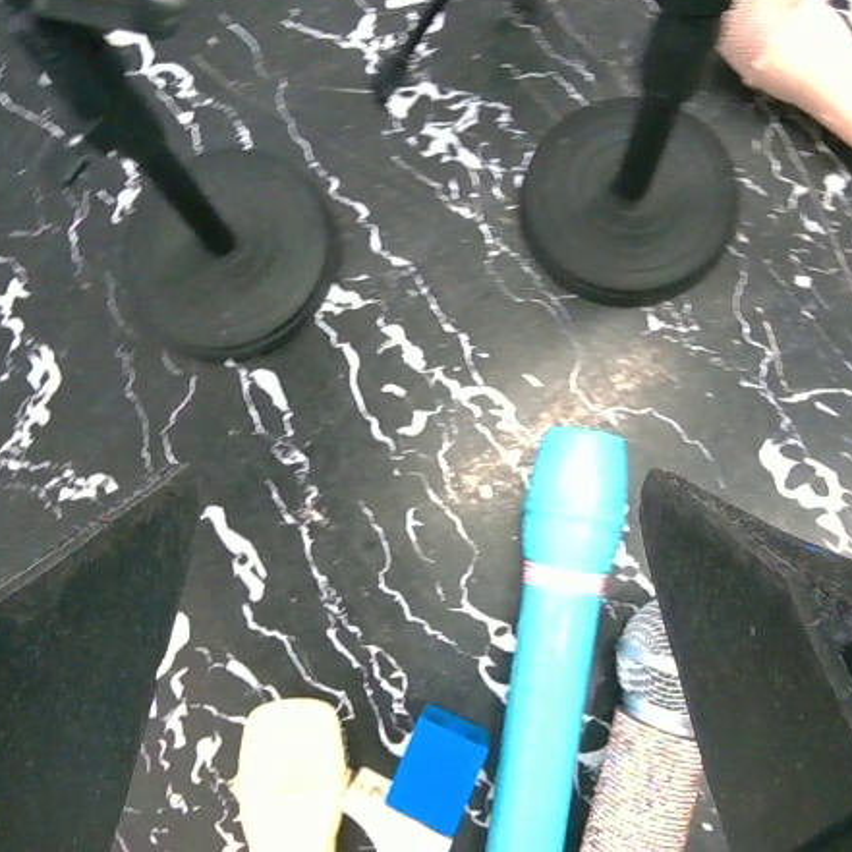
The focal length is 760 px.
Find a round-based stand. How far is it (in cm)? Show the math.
Position in the image: (617, 252)
Opposite edges: (522, 201), (737, 201)
Size in pixels = 737 - 522 = 215 px
Real size ≈ 10.8 cm
Distance = focal length * real size / size in pixels = 760 * 10.8 / 215 = 38.2 cm
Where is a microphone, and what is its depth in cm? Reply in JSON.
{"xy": [793, 49], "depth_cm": 36.0}
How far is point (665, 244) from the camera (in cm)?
37.7
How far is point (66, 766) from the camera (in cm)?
9.7
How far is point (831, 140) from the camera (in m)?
0.39
